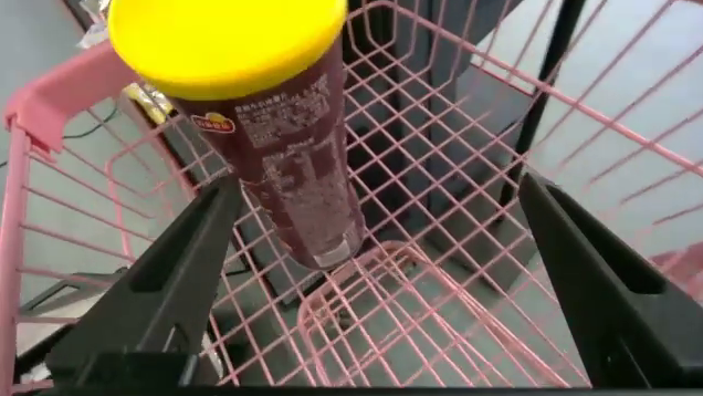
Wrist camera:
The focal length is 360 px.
> Tell me how far into the scene the spot at column 564, row 290 sits, measured from the camera. Report lengths in cm.
It's 9.4 cm away.
> What depth would a depth sensor at the camera report for the spot at column 104, row 54 (cm)?
About 23.7 cm.
> Can you tell me whether the spot at column 108, row 350 or the spot at column 25, row 127 is closer to the camera?
It's the spot at column 108, row 350.
> what's the real distance the spot at column 114, row 68 to the spot at column 564, row 290
Report lengths in cm.
29.0 cm
> How far is the spot at column 148, row 306 from me, looking through this camera (cm)?
7.0 cm from the camera.
> If you measured from the camera, would the spot at column 186, row 325 or the spot at column 114, row 68 be closer?
Looks like the spot at column 186, row 325.
